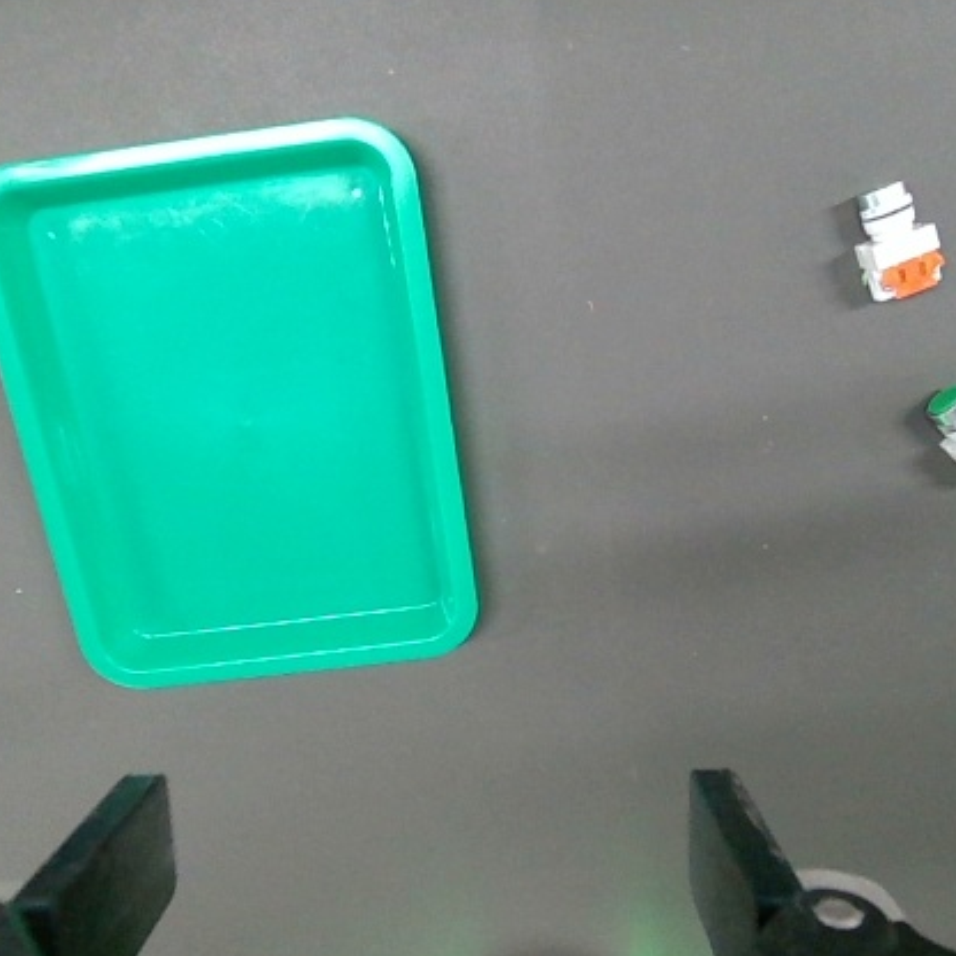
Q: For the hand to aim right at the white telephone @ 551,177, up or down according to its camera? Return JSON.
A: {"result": null}
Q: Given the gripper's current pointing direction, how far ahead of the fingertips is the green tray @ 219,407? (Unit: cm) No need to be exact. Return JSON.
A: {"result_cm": 41}
